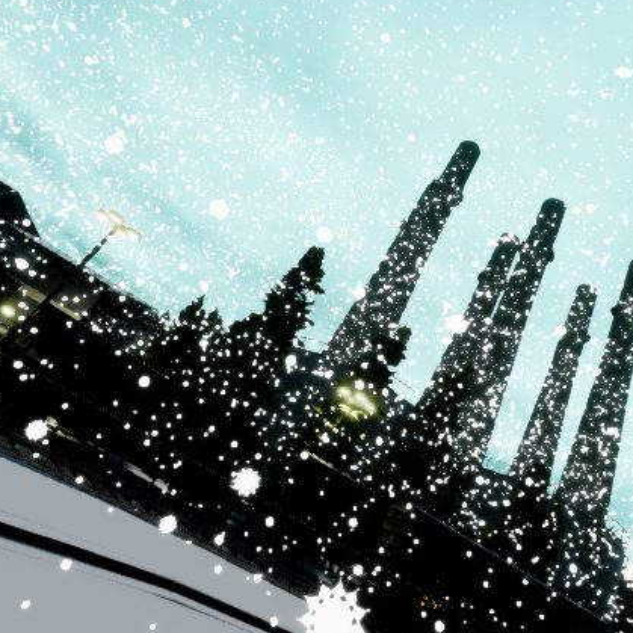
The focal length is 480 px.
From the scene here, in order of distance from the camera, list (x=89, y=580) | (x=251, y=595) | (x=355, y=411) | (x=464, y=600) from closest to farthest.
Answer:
1. (x=89, y=580)
2. (x=251, y=595)
3. (x=464, y=600)
4. (x=355, y=411)

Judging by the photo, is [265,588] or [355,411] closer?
[265,588]

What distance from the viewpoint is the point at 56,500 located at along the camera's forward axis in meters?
12.6

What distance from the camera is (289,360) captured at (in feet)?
20.0

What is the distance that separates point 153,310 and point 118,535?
29.9 metres

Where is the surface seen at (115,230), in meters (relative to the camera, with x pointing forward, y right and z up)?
(26.43, -10.22, 4.59)

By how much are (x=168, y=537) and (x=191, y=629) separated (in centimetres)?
648

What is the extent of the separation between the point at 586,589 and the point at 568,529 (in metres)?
4.42

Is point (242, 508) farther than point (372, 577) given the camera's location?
Yes

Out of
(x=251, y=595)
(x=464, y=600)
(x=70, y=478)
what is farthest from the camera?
(x=464, y=600)

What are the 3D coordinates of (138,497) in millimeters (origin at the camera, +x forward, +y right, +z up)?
(18716, -6072, -6300)

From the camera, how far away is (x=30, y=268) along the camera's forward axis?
29.8m

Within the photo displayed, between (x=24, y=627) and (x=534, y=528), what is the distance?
38.8 m

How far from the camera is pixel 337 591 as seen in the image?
4.85 feet

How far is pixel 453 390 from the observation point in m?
34.7

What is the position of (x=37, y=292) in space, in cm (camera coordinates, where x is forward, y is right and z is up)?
(2949, -1542, 151)

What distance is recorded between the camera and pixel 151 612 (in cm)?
975

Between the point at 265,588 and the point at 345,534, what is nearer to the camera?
the point at 265,588

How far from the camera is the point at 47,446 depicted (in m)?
19.0

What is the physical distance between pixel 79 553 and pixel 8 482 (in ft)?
9.19

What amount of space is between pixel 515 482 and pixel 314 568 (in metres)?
21.7

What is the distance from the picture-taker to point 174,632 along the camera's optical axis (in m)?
9.39

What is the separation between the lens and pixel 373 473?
37.4 m
